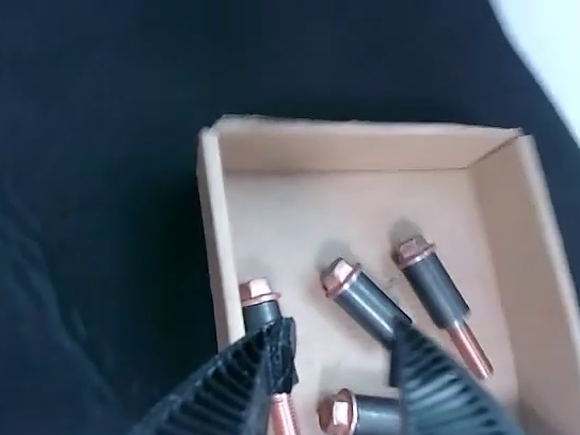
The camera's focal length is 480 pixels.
Determine the length of the dark grey sleeve at pixel x=436, y=285. (in cm)
Answer:
3.6 cm
Do you know how wide the dark grey sleeve at pixel x=436, y=285 is in cm?
Answer:
1.9 cm
Estimate depth: the box at pixel x=546, y=305. (in cm)
Answer:
24.0 cm
